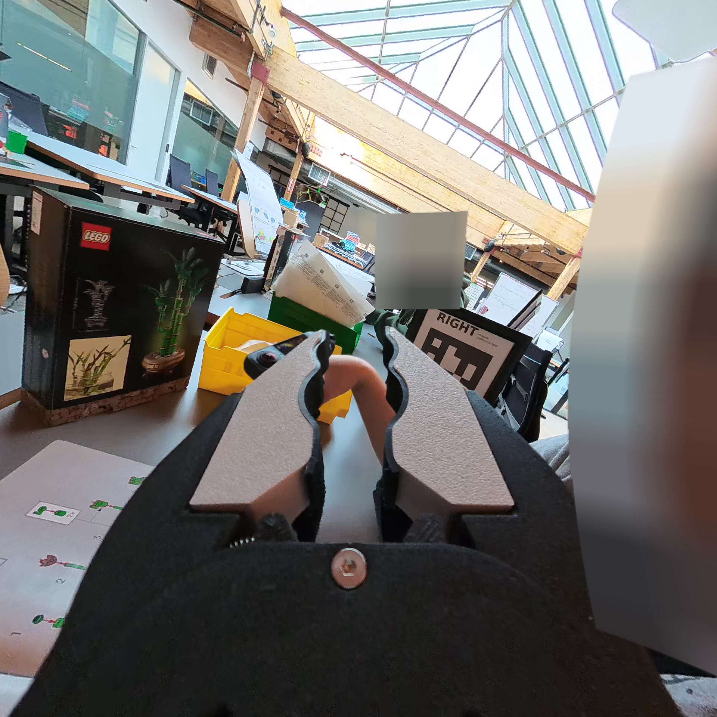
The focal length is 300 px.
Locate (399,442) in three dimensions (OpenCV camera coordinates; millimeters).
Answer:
(11, 22, 77)

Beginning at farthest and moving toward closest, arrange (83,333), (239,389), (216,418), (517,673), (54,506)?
(239,389), (83,333), (54,506), (216,418), (517,673)

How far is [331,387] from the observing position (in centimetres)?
43.9

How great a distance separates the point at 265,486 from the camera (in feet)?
0.220

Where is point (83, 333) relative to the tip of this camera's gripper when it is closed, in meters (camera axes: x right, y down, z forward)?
(-0.313, -0.014, 0.190)

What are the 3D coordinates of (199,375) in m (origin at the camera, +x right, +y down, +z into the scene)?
(-0.282, 0.030, 0.534)

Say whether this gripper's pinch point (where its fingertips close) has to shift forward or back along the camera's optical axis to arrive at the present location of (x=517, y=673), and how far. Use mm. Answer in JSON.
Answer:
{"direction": "back", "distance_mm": 113}

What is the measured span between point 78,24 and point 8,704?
6.335 metres

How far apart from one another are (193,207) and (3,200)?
2831mm

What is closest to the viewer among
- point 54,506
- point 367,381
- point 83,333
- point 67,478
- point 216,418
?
point 216,418

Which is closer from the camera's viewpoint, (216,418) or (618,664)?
(618,664)

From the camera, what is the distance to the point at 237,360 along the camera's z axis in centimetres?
52.9

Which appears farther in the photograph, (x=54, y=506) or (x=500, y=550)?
(x=54, y=506)

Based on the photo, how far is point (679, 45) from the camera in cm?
152.3

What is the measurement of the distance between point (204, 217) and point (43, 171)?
2622mm

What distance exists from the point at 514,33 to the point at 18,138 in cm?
672.1

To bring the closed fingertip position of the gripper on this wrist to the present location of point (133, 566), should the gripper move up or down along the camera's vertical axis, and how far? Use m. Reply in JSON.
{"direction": "down", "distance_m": 0.052}

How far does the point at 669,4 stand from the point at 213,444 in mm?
2554

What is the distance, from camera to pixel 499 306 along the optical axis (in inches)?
145.96

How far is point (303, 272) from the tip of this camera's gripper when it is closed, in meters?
0.737

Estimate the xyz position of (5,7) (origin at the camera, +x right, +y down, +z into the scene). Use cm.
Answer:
(-350.3, -347.7, 298.1)

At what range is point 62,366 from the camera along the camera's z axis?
0.341 m

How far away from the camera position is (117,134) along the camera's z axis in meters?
4.727

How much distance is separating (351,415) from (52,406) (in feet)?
1.622

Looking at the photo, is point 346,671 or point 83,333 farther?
point 83,333

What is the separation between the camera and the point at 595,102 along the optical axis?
4831 mm

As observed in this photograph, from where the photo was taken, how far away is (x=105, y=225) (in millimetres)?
311
